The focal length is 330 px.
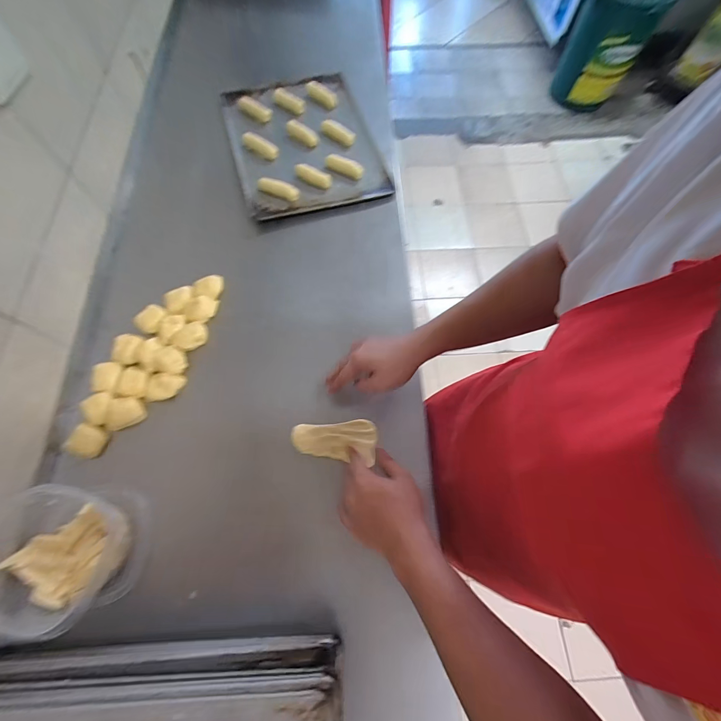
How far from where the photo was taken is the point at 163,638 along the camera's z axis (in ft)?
1.49

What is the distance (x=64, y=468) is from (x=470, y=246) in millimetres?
1896

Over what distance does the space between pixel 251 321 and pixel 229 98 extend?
2.291ft

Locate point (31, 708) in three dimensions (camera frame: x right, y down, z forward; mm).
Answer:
(-308, 325, 307)

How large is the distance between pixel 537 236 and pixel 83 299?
2078 millimetres

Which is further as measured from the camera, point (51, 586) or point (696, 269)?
point (51, 586)

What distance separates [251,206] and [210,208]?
9.4 centimetres

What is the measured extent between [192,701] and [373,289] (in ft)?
2.08

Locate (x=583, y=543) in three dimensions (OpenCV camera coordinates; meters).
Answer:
(0.143, 0.118, 0.211)

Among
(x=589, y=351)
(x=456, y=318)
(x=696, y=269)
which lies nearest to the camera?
(x=696, y=269)

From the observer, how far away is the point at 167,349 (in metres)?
0.58

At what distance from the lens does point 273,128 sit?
0.84 metres

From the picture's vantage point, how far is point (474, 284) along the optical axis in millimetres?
1729

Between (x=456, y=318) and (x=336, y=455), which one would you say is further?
(x=336, y=455)

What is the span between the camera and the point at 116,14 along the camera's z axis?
2.745ft

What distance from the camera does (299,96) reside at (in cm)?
86.5

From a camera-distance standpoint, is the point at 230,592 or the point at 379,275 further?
the point at 379,275

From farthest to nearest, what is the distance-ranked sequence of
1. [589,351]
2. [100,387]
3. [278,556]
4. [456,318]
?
1. [100,387]
2. [278,556]
3. [456,318]
4. [589,351]

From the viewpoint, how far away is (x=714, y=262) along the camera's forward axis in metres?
0.17

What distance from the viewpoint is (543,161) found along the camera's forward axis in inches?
86.18

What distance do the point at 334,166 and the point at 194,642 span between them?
2.989 feet

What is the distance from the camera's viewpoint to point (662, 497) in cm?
15.9

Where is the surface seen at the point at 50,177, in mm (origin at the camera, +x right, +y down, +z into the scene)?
(-534, -314, 566)
